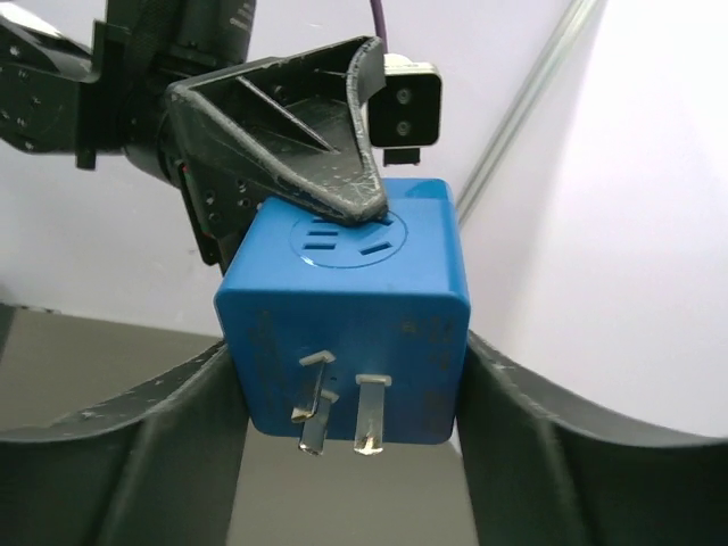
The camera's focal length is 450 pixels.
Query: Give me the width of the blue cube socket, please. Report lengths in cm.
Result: 5.9
